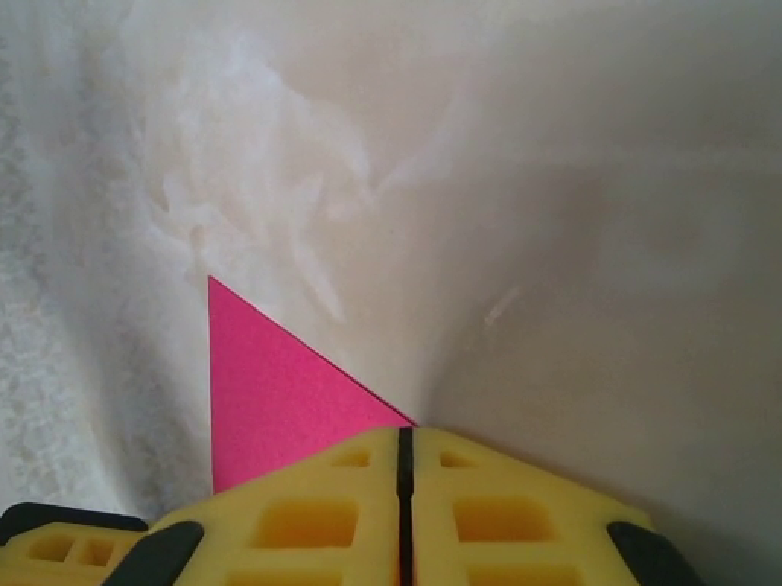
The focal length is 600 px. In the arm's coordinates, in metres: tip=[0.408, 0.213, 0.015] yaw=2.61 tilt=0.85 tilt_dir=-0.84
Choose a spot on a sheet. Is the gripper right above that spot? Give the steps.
Sheet: pixel (260, 393)
Where the gripper would land: (424, 449)
Gap right in the picture: about -0.050 m
Gap up in the picture: about -0.010 m (as if seen from straight overhead; perspective puts the point's pixel above the landing spot)
Picture right, in the arm's axes = (cos(yaw), sin(yaw)) = (cos(2.61), sin(2.61)) = (-0.862, 0.507)
Picture up, in the arm's axes = (-sin(yaw), cos(yaw)) = (-0.507, -0.862)
Move = gap right * picture right + gap up * picture up = -0.050 * (-0.862, 0.507) + (-0.010) * (-0.507, -0.862) = (0.048, -0.017) m
Goal = tip + move = (0.408, 0.213) + (0.048, -0.017) = (0.456, 0.196) m
Distance to move = sqrt(0.048^2 + (-0.017)^2) = 0.051 m
Lined up (within 0.02 m)? 0.051 >= 0.02, so no
